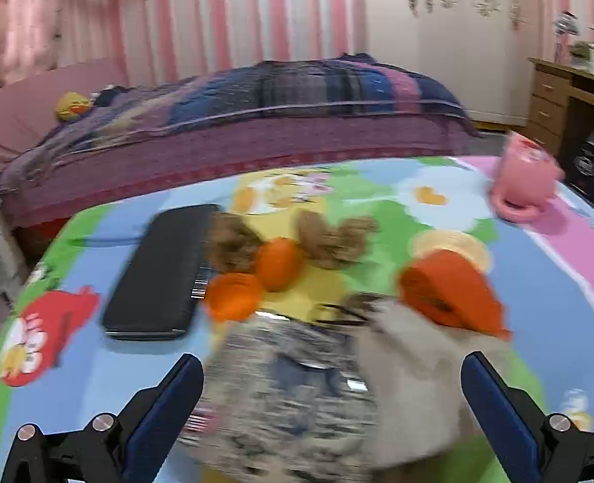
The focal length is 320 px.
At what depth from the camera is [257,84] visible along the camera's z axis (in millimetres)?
987

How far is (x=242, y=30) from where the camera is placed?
235.1 cm

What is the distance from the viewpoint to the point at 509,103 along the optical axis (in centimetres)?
207.1

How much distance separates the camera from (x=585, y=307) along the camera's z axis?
16.4cm

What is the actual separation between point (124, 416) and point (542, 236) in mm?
338

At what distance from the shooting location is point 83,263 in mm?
288

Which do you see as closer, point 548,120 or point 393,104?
point 393,104

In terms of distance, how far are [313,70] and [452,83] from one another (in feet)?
5.196

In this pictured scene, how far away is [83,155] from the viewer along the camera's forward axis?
968 millimetres

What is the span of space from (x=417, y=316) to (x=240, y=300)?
123mm

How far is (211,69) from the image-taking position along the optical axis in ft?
8.349

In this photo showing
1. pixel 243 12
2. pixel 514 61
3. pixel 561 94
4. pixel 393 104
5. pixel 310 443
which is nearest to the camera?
pixel 310 443

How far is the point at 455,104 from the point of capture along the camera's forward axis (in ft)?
2.926

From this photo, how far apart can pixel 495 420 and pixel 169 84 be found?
2934 millimetres

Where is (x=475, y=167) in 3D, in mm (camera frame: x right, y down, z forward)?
(233, -104, 366)

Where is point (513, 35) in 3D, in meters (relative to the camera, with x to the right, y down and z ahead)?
(1.689, -1.769, 1.724)

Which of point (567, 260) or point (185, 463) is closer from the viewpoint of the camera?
point (185, 463)

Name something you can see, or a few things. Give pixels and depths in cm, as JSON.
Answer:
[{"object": "pouch", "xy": [294, 404], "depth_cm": 13.4}, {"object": "bed", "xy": [238, 112], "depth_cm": 93.9}]
